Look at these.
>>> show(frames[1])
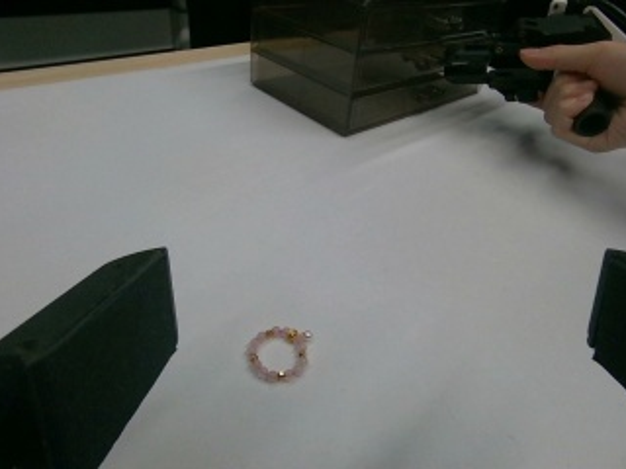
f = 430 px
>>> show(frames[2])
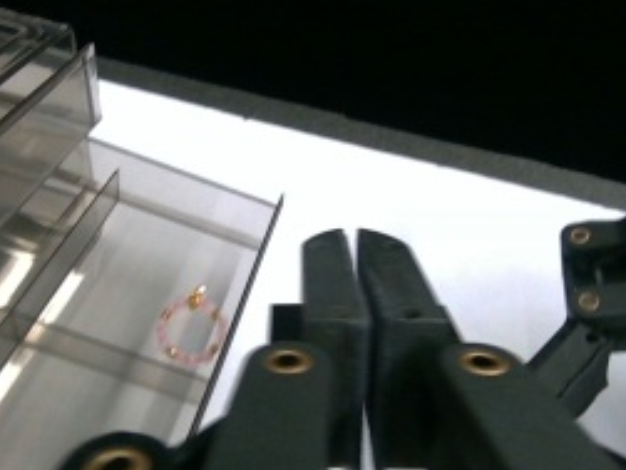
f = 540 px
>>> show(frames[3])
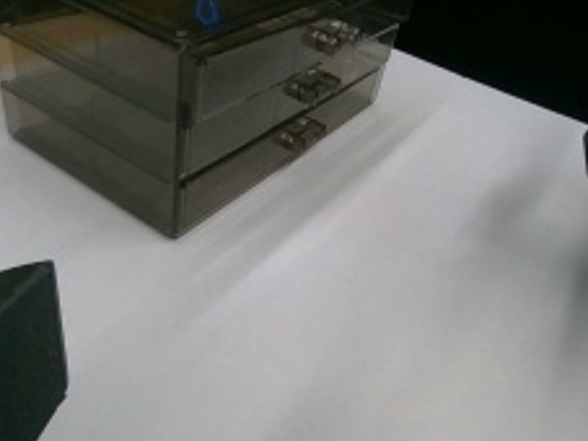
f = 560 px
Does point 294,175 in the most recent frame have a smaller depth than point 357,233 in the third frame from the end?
no

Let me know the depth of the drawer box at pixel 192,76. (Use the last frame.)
around 242 millimeters

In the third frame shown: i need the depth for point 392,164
around 389 millimeters

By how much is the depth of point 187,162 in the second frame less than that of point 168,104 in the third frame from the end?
80 millimeters

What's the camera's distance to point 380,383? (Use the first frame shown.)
around 186 millimeters

